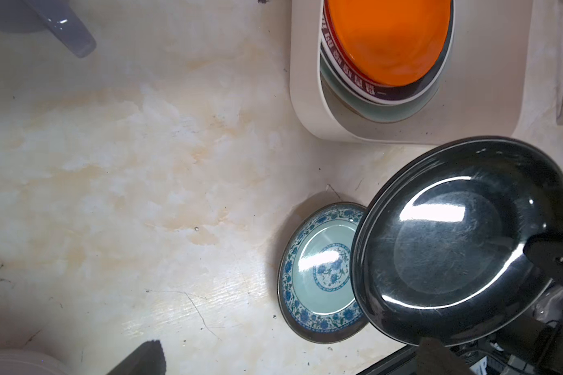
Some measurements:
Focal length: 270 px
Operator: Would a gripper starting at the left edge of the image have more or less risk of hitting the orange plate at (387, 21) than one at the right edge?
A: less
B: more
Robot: A
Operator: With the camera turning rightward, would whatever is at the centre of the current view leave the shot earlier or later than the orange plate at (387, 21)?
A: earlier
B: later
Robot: A
